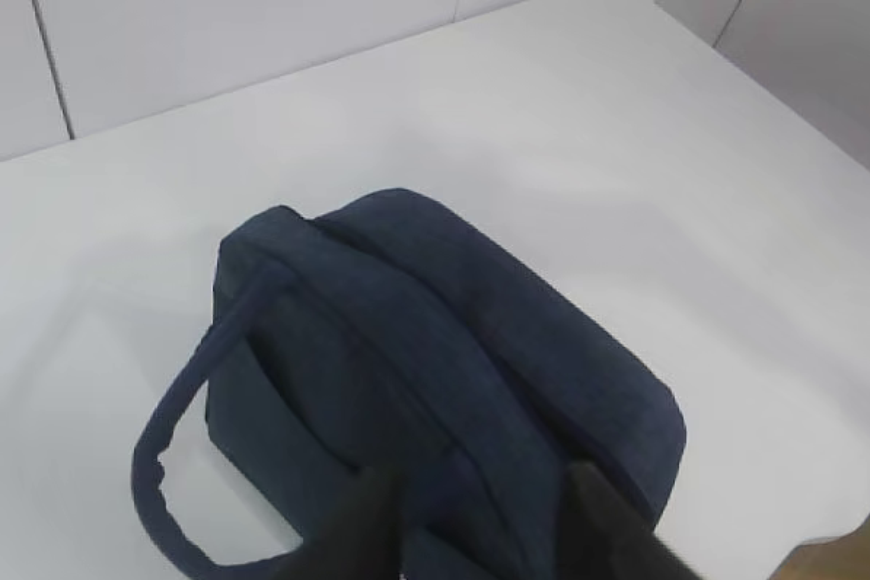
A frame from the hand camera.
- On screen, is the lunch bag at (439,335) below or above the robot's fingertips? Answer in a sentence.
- The lunch bag at (439,335) appears above the robot's fingertips in the image.
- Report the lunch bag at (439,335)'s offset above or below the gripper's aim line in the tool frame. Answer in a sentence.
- You'd move 3 centimetres down.
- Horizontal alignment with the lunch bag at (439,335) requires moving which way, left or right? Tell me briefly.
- Going by the photo, left.
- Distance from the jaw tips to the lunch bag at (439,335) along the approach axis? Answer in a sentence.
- The lunch bag at (439,335) is 17 centimetres ahead.
